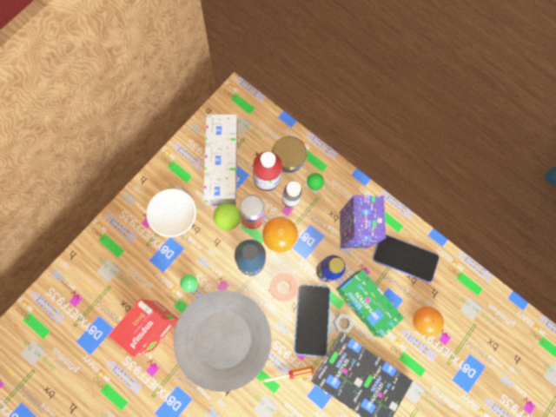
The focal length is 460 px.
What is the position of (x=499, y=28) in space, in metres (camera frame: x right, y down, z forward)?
(1.051, -0.857, 2.188)

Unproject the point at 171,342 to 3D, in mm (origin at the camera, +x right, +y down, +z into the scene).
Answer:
(-237, 299, 1026)

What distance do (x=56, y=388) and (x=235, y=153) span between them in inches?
25.36

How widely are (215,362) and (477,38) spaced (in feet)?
6.387

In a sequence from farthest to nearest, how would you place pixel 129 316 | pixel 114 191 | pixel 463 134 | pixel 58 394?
1. pixel 463 134
2. pixel 114 191
3. pixel 58 394
4. pixel 129 316

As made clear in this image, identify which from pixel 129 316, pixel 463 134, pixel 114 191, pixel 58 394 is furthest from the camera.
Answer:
pixel 463 134

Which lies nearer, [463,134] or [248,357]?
[248,357]

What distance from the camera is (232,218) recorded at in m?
1.038

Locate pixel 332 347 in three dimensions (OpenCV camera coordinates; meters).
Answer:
(0.123, 0.313, 1.039)

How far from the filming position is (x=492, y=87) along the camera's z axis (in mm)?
2118

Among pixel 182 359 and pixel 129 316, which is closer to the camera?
pixel 129 316

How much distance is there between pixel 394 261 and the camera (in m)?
1.082

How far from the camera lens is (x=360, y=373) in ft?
3.303

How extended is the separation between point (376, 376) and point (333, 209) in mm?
388

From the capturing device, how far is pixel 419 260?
3.560ft

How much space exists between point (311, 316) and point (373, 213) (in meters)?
0.284

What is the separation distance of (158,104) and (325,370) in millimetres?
762

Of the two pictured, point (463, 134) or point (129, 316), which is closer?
point (129, 316)

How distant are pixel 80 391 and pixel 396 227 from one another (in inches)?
31.58

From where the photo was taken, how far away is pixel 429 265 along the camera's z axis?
1.084 meters

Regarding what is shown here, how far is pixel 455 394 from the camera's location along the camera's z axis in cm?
103.0

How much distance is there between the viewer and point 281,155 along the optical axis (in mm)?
1098

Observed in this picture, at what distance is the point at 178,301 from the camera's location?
3.433 ft
